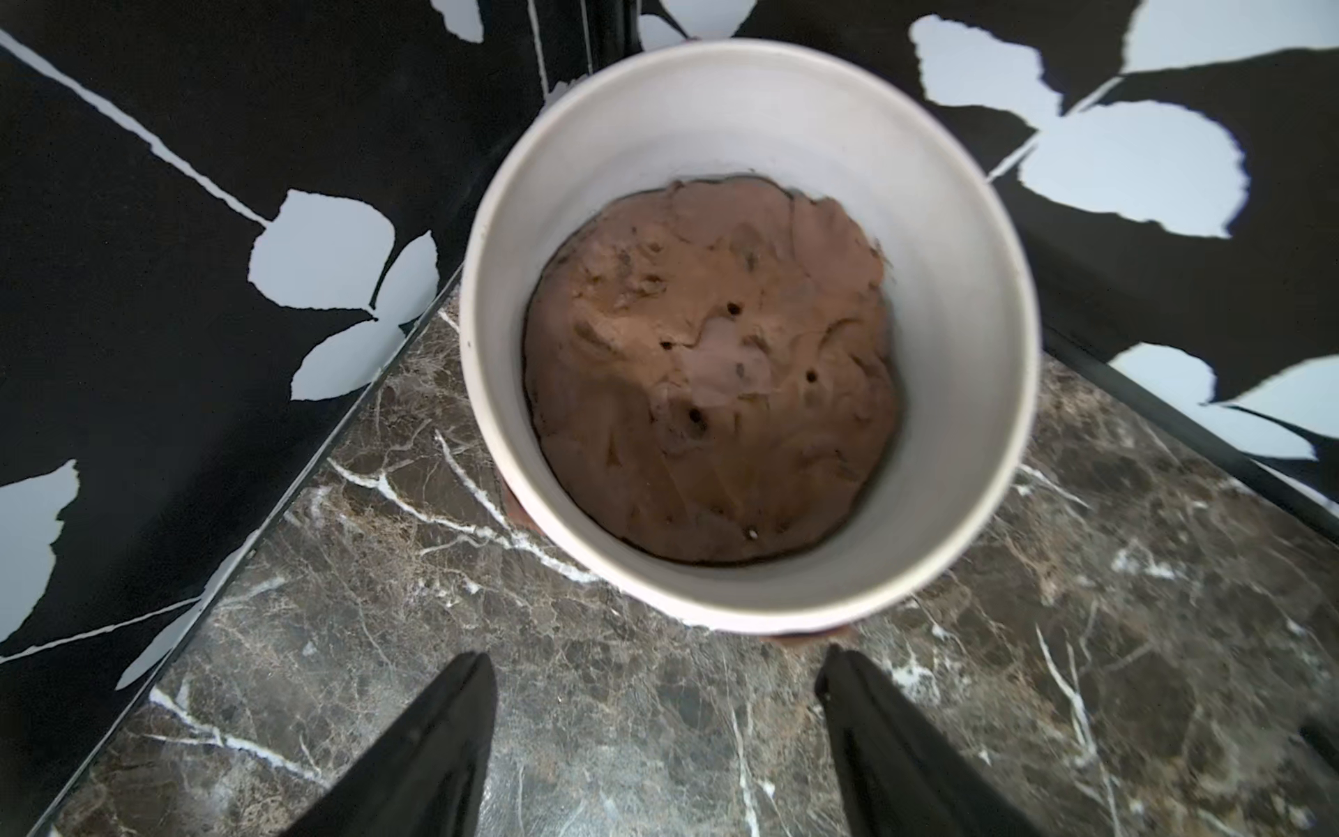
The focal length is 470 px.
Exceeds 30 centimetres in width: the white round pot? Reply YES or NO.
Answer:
NO
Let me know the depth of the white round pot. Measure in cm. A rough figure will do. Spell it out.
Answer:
Nineteen centimetres
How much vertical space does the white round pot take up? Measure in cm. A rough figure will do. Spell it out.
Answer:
Eighteen centimetres
